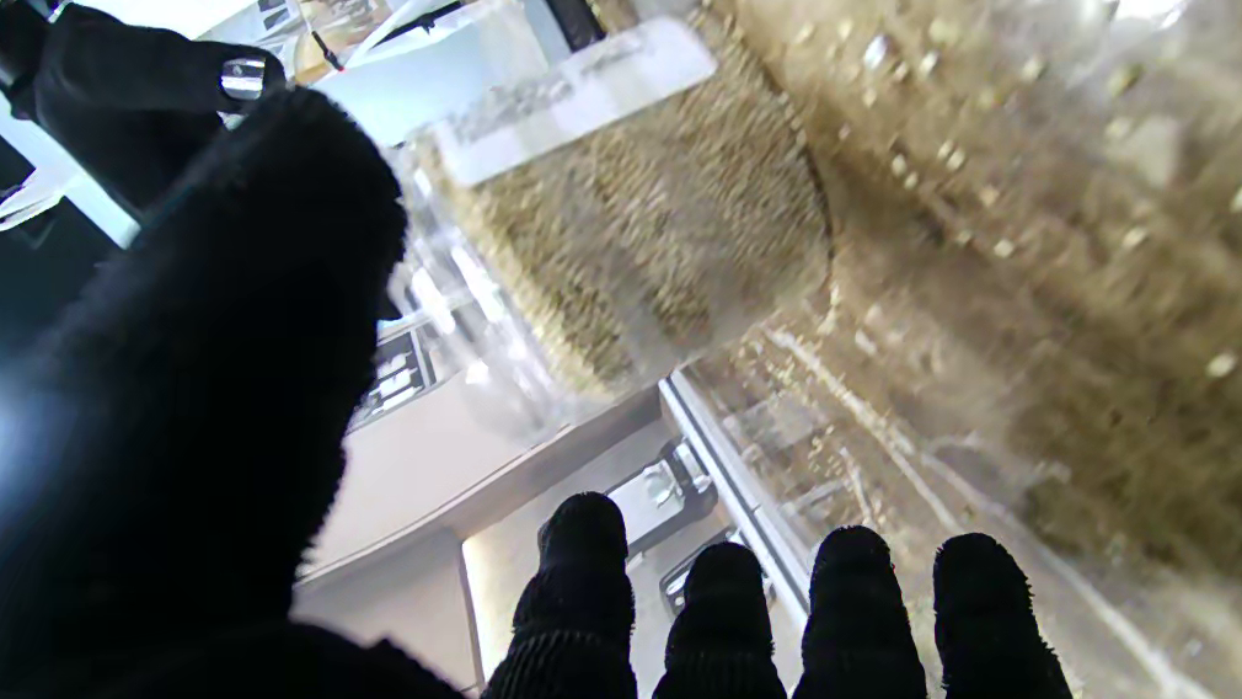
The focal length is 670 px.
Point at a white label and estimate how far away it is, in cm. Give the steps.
Pixel: (648, 62)
Edges: (442, 156), (700, 40)
Span in pixels = √((700 - 442)² + (156 - 40)²) = 283 px
Physical span ≈ 6.1 cm
Depth = focal length × physical span / span in pixels = 670 × 6.1 / 283 = 14.4 cm
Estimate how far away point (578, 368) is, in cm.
15.0
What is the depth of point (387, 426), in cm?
103.8
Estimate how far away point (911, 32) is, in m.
0.10
